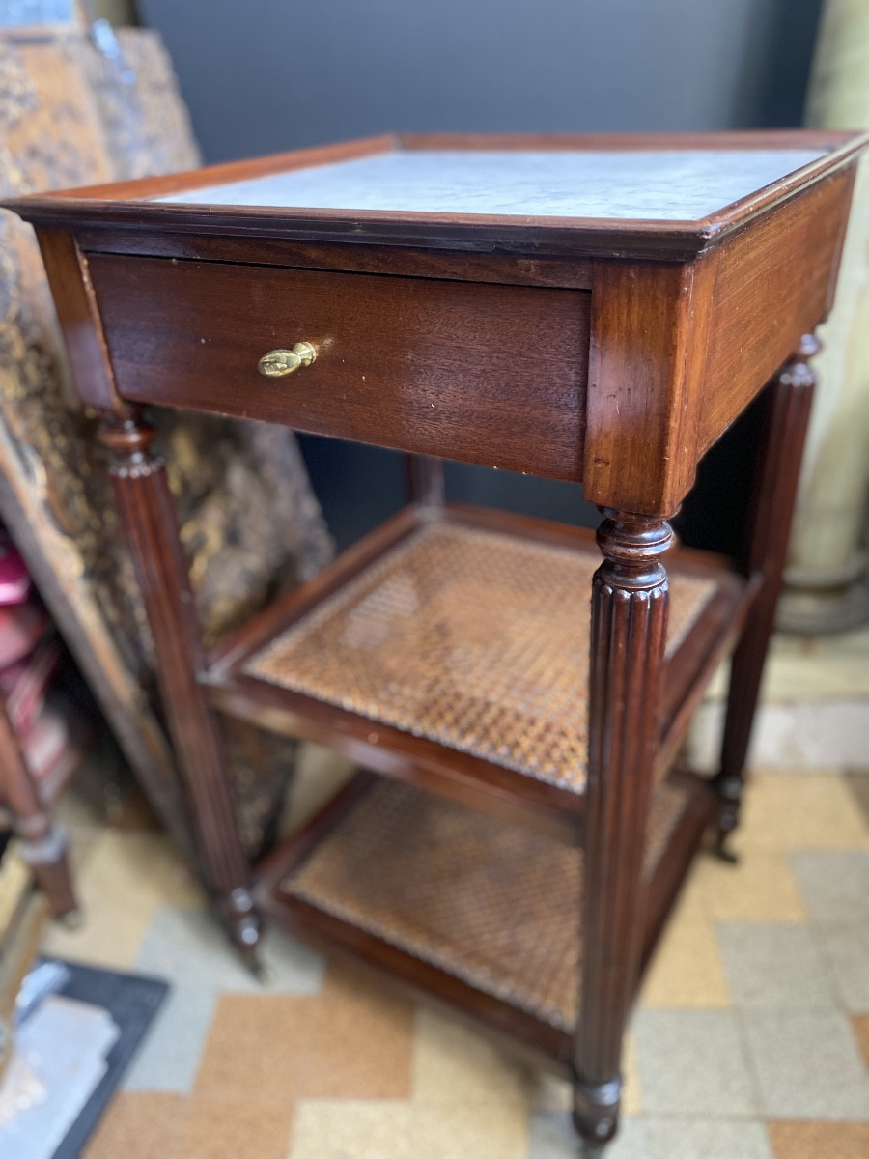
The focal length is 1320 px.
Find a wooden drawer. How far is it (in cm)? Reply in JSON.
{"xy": [363, 354], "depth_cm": 83.5}
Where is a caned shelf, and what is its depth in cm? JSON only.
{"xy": [463, 656], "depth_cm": 110.2}
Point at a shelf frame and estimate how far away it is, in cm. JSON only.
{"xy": [435, 754], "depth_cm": 99.3}
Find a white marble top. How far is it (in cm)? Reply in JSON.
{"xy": [523, 182], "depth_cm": 91.5}
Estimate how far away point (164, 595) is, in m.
1.046
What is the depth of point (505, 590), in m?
1.189
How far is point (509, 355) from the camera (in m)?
0.783
